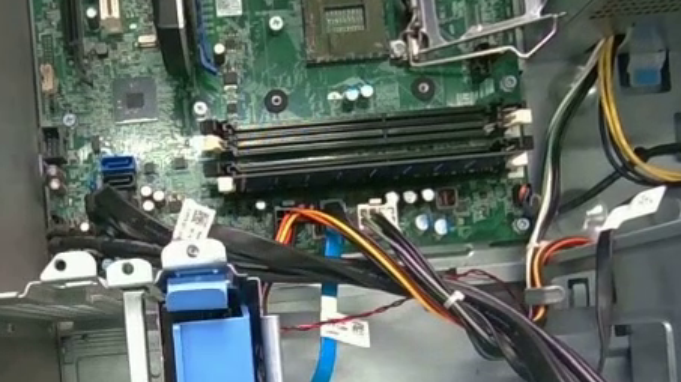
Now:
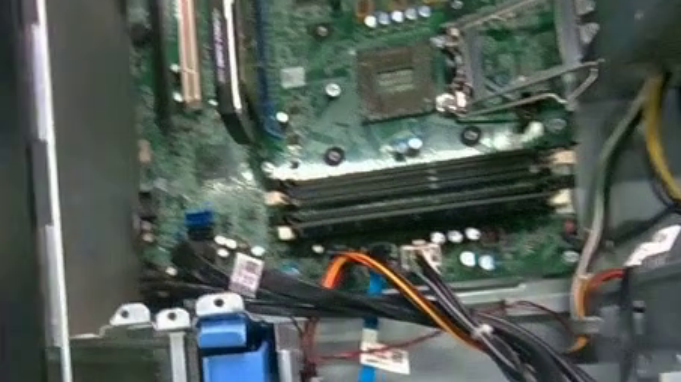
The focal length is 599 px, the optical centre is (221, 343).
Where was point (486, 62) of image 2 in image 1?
[439, 8]
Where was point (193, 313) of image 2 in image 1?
[157, 265]
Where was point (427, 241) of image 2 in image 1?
[382, 200]
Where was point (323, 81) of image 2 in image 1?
[264, 13]
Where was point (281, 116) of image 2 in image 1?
[219, 48]
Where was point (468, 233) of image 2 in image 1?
[423, 194]
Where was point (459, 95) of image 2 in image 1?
[412, 41]
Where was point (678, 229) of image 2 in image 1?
[663, 190]
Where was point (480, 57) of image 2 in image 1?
[434, 2]
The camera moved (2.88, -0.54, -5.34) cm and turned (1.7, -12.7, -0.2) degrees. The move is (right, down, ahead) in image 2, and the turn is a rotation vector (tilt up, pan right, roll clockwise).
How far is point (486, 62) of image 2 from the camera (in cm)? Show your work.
In image 1: (439, 8)
Lens distortion: small
Without the rotation = (439, 8) rotated by (-1.7, 12.7, 0.2) degrees = (601, -5)
Parallax in x = 601 - 486 = 115 px
Pixels from centre = 601 - 221 = 380 px
Depth = (focal length × move right - pixels from centre × move ahead) / parallax = (599 × 2.88 - 380 × (-5.34)) / 115 = (1725.12 - (-2029.2)) / 115 = 3754.32 / 115 = 32.6 cm
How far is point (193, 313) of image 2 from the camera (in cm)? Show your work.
In image 1: (157, 265)
Lens distortion: small
Without the rotation = (157, 265) rotated by (-1.7, 12.7, 0.2) degrees = (291, 283)
Parallax in x = 291 - 193 = 98 px
Pixels from centre = 291 - 221 = 70 px
Depth = (focal length × move right - pixels from centre × move ahead) / parallax = (599 × 2.88 - 70 × (-5.34)) / 98 = (1725.12 - (-373.8)) / 98 = 2098.92 / 98 = 21.4 cm
